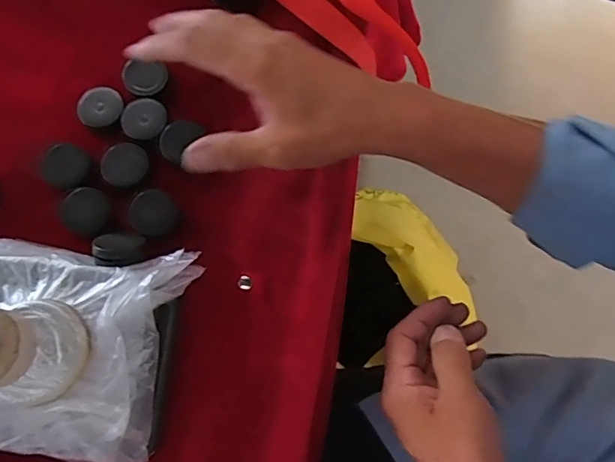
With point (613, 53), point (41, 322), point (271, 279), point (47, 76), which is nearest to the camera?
point (41, 322)

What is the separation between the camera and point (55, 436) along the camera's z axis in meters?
0.282

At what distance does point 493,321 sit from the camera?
1.060 m

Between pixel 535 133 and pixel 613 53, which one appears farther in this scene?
pixel 613 53

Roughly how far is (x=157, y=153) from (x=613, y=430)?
409 millimetres

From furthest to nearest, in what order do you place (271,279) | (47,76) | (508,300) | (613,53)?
(613,53)
(508,300)
(47,76)
(271,279)

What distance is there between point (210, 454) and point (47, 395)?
0.100 meters

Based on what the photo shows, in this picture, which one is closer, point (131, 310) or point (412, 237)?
point (131, 310)

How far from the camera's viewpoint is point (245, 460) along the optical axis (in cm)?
30.9

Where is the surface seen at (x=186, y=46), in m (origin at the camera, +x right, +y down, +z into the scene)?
(-0.071, -0.108, 0.296)

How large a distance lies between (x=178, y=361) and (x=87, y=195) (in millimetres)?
129

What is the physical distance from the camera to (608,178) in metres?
0.299

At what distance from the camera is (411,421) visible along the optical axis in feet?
1.020

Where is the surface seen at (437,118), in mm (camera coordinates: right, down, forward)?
(78, -67, 304)

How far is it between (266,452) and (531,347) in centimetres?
87.6

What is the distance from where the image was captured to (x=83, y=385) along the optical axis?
0.288 metres

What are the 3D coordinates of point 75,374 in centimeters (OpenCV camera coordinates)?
(-13.0, 8.1, 28.4)

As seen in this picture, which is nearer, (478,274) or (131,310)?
(131,310)

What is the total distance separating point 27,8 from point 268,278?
287mm

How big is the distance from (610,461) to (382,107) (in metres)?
0.306

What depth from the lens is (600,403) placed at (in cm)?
42.1

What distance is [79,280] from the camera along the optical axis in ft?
1.015

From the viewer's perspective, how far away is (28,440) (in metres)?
0.282
